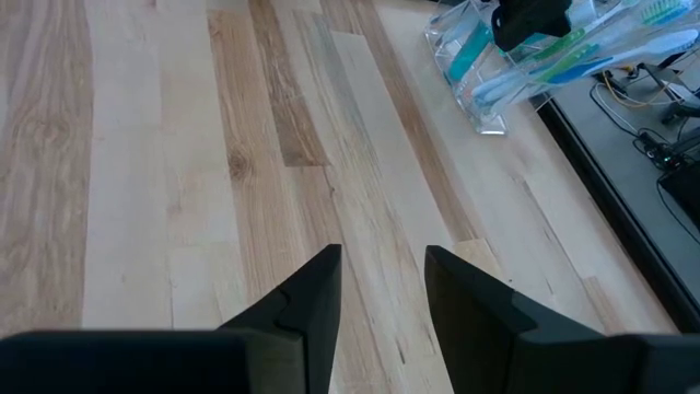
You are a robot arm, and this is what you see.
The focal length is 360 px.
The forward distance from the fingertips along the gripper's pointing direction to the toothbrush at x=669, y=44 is 23.1cm.
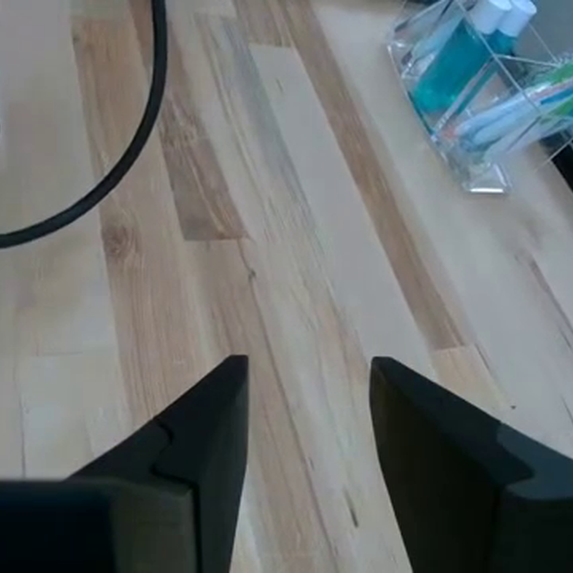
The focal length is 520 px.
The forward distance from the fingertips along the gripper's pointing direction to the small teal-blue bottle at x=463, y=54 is 32.8cm.
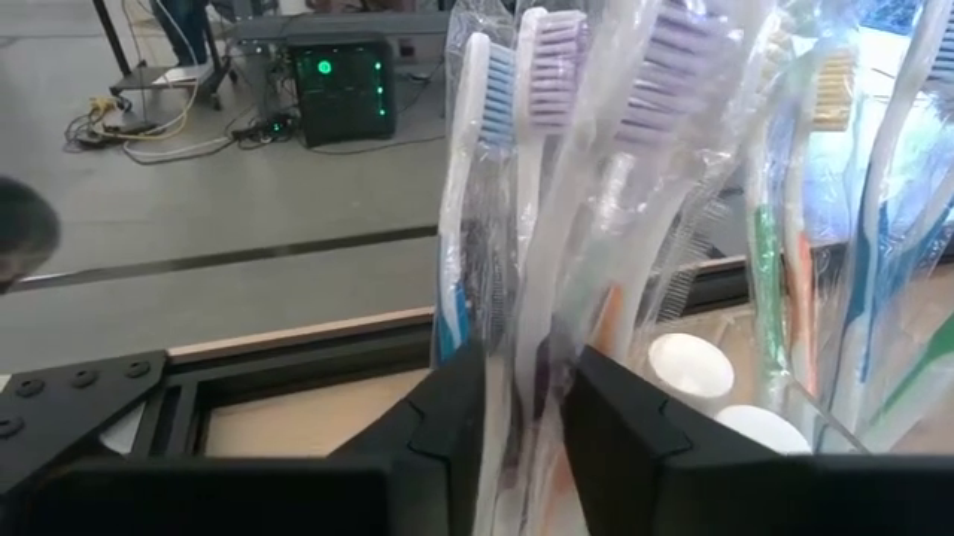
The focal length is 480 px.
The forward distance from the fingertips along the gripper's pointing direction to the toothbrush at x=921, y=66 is 7.0cm.
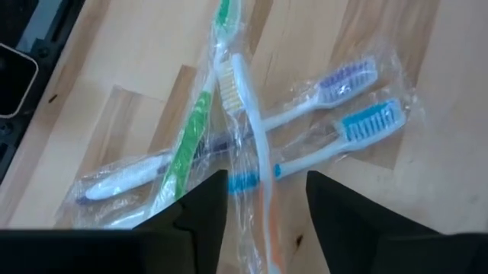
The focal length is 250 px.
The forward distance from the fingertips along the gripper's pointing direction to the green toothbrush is 7.6cm.
